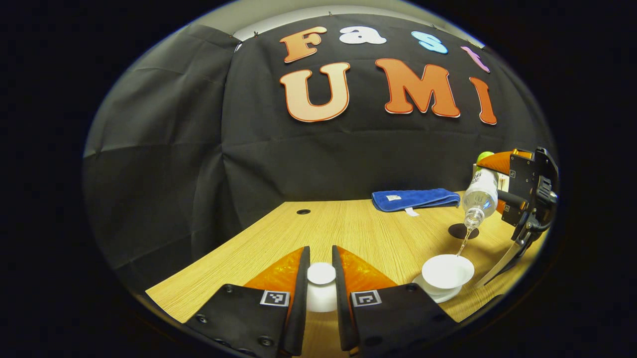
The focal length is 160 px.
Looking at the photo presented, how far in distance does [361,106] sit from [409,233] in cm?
53.9

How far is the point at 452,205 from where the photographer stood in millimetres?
433

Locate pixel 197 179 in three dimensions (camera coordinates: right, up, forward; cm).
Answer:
(-47.3, 1.1, 48.9)

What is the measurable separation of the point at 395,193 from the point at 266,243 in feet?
1.71

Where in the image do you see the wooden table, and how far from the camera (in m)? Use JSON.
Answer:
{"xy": [278, 238], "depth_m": 0.384}

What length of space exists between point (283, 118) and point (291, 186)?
1.124 feet

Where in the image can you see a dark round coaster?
(463, 230)

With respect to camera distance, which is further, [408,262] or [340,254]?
[408,262]

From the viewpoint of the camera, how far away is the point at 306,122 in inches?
24.15

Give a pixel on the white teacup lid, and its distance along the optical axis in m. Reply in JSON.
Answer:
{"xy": [320, 279], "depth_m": 0.094}

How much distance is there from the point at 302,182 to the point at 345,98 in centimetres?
44.6

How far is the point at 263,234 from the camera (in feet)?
1.34

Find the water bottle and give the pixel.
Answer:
[480,194]

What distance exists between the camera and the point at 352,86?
1.751 feet

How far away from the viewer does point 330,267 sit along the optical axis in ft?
0.35

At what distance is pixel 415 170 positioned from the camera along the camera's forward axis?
1.847 ft

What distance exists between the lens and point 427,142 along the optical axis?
506mm

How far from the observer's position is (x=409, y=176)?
1.909ft

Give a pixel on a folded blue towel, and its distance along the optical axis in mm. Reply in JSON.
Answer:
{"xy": [415, 199], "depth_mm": 528}

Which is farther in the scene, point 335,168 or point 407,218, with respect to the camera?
point 335,168

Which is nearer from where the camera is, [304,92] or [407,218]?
[407,218]

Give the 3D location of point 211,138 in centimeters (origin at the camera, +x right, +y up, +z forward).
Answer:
(-46.2, 20.9, 54.7)
